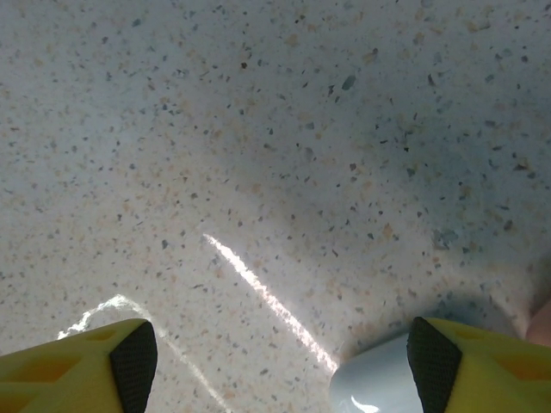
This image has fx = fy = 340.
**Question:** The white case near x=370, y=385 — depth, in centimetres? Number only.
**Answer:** 12.8

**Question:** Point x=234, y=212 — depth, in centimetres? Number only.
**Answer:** 14.2

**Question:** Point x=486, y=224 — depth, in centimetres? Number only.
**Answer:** 11.1

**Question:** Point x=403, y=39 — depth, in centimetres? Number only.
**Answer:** 11.1

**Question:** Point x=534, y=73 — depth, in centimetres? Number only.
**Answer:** 10.1

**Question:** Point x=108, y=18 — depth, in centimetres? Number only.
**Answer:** 14.7

